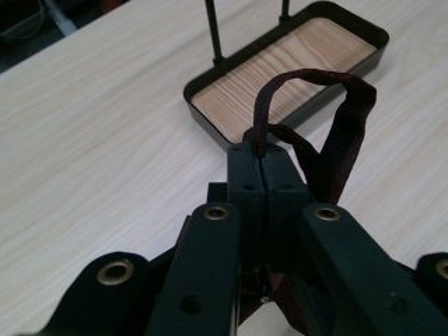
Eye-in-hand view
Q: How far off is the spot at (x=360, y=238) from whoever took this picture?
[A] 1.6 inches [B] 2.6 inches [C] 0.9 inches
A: B
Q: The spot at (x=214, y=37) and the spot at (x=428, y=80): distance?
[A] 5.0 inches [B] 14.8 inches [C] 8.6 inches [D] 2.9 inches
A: C
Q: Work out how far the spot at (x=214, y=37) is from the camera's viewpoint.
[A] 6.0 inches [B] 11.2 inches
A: B
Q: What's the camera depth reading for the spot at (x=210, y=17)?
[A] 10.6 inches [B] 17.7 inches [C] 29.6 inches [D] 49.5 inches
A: A
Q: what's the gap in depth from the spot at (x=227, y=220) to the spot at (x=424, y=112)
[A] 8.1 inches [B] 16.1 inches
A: A
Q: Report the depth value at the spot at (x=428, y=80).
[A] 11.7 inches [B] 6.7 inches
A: A
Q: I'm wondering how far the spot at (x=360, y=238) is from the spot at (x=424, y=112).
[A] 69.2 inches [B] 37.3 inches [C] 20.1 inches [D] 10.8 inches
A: D
